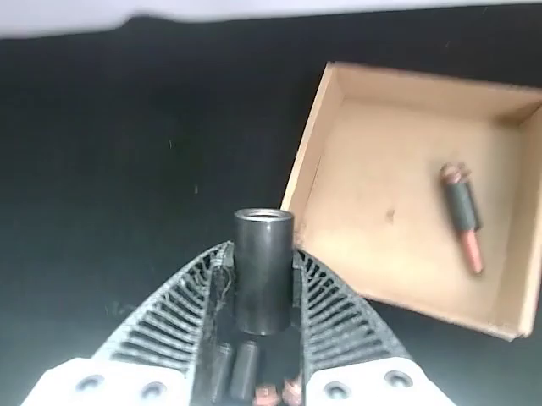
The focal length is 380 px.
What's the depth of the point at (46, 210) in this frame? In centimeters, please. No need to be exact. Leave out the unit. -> 38
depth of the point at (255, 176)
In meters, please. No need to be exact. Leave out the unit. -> 0.33
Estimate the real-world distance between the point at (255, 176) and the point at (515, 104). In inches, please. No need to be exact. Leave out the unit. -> 8
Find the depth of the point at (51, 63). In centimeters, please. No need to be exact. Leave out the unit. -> 42
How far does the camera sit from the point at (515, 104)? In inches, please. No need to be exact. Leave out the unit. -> 10
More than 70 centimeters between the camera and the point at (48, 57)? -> no
